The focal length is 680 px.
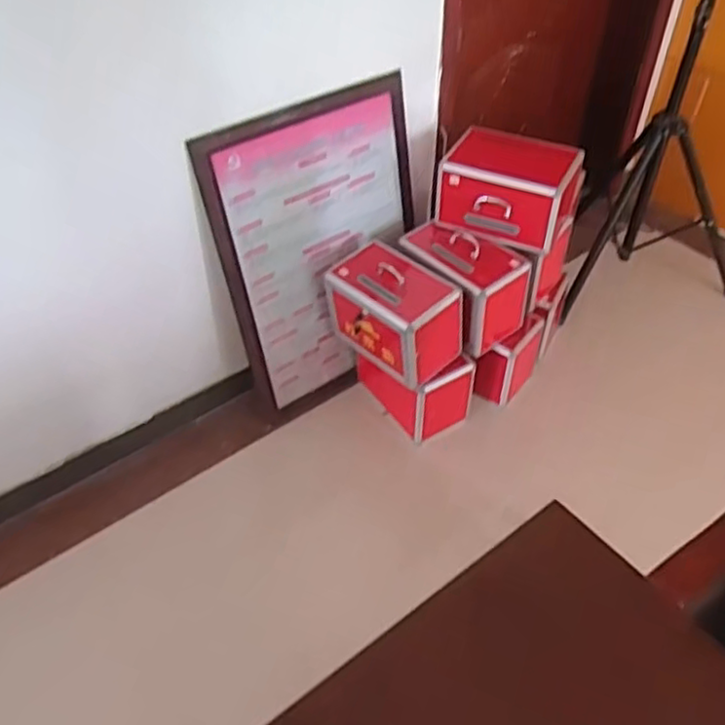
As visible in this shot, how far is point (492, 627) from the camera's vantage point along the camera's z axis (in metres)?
0.769

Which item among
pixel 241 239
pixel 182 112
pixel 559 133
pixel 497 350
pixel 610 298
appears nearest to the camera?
pixel 182 112

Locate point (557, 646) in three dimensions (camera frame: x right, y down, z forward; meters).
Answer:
(0.221, 0.322, 0.765)

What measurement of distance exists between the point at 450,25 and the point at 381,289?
652 millimetres

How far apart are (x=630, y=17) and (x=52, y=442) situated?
2.056 meters

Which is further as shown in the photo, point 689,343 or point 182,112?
point 689,343

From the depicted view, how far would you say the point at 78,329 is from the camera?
4.551ft

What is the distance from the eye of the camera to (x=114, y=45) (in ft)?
3.910

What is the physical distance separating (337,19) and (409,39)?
0.603 feet

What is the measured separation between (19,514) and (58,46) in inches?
38.23

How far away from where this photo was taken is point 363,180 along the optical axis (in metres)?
1.643

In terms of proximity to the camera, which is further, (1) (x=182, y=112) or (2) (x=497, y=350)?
(2) (x=497, y=350)

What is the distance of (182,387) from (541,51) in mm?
1496

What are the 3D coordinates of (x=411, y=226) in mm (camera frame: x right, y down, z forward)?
(128, -355, 1763)

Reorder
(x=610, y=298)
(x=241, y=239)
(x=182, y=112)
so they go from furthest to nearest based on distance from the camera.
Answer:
(x=610, y=298)
(x=241, y=239)
(x=182, y=112)

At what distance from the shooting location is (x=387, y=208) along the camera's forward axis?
5.579 ft

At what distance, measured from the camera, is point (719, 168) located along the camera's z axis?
2232 mm

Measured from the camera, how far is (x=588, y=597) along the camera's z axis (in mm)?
775

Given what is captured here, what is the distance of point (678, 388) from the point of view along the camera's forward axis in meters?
2.005

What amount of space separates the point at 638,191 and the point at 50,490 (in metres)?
1.729

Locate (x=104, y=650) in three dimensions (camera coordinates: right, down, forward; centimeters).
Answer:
(-61.0, 68.2, 160.0)

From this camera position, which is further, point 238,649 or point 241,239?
point 238,649

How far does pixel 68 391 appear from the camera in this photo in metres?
1.453
